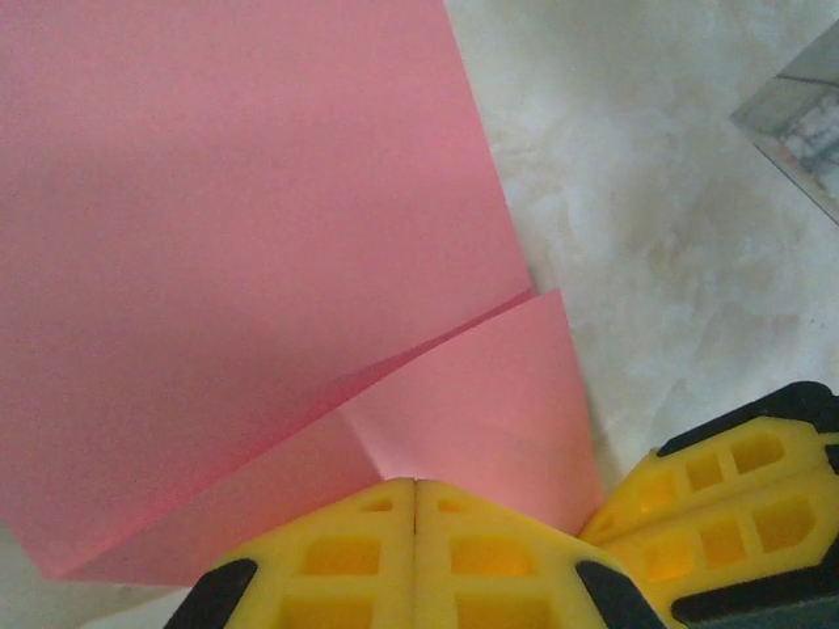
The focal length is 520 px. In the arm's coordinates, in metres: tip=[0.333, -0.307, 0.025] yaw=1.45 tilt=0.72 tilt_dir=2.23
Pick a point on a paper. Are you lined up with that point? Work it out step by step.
Paper: at (237, 236)
Going straight down, the gripper lands at: (392, 494)
Error right in the picture ≈ -0.030 m
Error up in the picture ≈ 0.048 m
Picture right, in the arm's axes = (cos(yaw), sin(yaw)) = (cos(1.45), sin(1.45)) = (0.121, 0.993)
Picture up, in the arm's axes = (-sin(yaw), cos(yaw)) = (-0.993, 0.121)
Move = error right × picture right + error up × picture up = -0.030 × (0.121, 0.993) + 0.048 × (-0.993, 0.121) = (-0.051, -0.024) m
Target = tip + move = (0.333, -0.307) + (-0.051, -0.024) = (0.282, -0.331) m
Distance to move = √((-0.051)² + (-0.024)²) = 0.056 m
Lined up (within 0.02 m)? 0.056 ≥ 0.02, so no
